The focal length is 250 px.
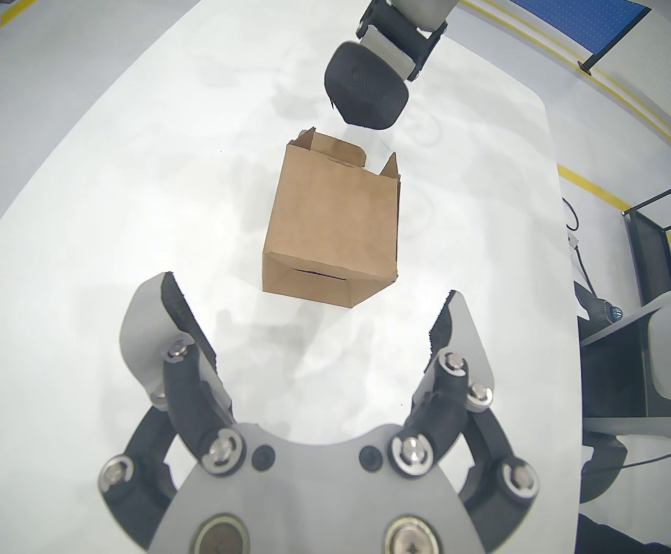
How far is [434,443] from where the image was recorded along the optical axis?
0.203ft

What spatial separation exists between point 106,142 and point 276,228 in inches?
8.25

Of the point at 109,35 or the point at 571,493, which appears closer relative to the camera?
the point at 571,493

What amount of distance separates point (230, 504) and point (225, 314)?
15.9cm

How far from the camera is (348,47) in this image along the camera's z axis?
0.152 m

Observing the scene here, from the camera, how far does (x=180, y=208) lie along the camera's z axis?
8.43 inches

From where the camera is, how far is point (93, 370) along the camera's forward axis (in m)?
0.163

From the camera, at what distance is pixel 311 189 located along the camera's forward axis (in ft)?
0.510

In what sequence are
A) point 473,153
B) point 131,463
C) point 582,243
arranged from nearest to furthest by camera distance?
point 131,463 → point 473,153 → point 582,243

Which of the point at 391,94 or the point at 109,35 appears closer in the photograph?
the point at 391,94

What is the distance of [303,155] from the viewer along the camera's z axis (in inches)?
6.40

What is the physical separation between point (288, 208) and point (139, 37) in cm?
162.9

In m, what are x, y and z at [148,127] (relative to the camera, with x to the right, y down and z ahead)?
(-0.166, -0.148, 0.230)

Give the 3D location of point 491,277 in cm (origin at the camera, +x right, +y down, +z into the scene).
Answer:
(19.3, -0.4, 27.8)

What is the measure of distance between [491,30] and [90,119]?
3.145 meters

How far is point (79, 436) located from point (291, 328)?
0.515ft

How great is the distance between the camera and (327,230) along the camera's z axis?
149mm

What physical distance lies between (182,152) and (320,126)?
0.150 meters

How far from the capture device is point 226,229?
0.717ft

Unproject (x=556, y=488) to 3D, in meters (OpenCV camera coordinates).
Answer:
(0.230, 0.201, 0.217)

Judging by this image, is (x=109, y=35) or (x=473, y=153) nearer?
(x=473, y=153)

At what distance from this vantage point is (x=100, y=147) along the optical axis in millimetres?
213

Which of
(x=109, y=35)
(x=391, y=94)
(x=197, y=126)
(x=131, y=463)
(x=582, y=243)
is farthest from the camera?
(x=582, y=243)
